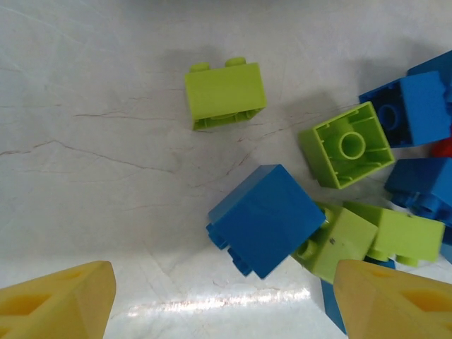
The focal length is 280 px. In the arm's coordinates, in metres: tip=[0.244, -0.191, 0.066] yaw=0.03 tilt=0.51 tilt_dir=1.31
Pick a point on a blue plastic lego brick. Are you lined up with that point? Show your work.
Blue plastic lego brick: at (265, 219)
Going straight down, the gripper lands at: (207, 242)
Offset right in the image ≈ 0.020 m
Offset up in the image ≈ 0.015 m
Image right, in the arm's axes = (cos(yaw), sin(yaw)) = (cos(0.03), sin(0.03)) = (1.000, 0.030)
Image up, in the arm's axes = (-sin(yaw), cos(yaw)) = (-0.030, 1.000)
Move = offset right · image right + offset up · image up = 0.020 · (1.000, 0.030) + 0.015 · (-0.030, 1.000) = (0.020, 0.016) m
Goal = tip + move = (0.244, -0.191) + (0.020, 0.016) = (0.264, -0.175) m
Length of the move = √(0.020² + 0.016²) = 0.026 m
Lined up (within 0.02 m)? 0.026 ≥ 0.02, so no
